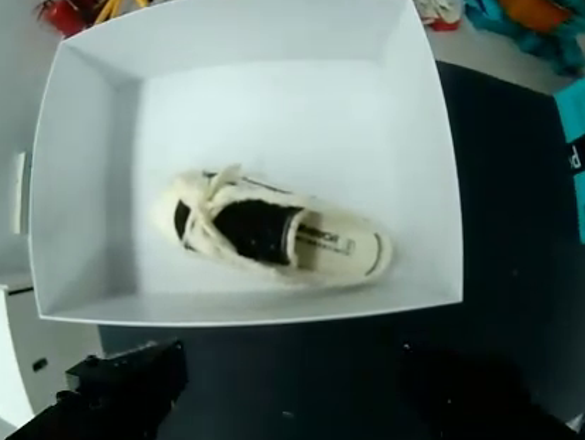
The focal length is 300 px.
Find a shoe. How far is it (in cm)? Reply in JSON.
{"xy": [236, 220], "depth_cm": 27.8}
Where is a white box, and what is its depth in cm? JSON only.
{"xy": [305, 85], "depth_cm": 34.1}
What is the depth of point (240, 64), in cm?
34.0
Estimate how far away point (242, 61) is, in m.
0.34
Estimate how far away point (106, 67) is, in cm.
28.5
